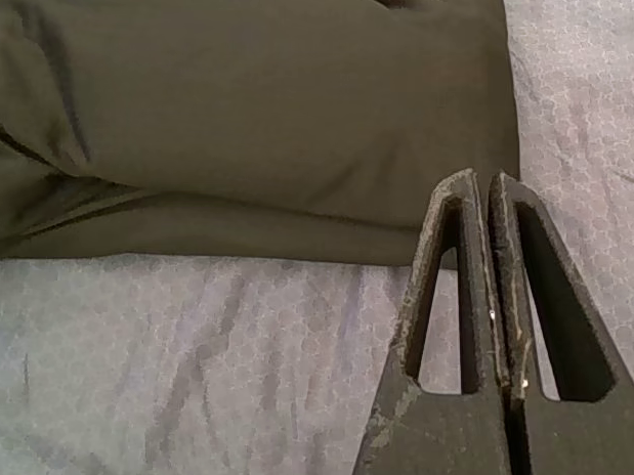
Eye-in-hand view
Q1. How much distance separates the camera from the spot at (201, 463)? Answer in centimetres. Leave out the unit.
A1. 27.5

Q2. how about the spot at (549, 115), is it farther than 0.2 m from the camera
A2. yes

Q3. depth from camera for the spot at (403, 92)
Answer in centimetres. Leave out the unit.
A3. 28.9

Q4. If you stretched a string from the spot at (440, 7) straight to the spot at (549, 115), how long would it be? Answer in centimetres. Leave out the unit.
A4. 7.4

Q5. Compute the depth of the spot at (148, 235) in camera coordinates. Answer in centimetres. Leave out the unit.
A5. 30.7

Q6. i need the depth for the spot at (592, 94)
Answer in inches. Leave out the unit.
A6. 12.2

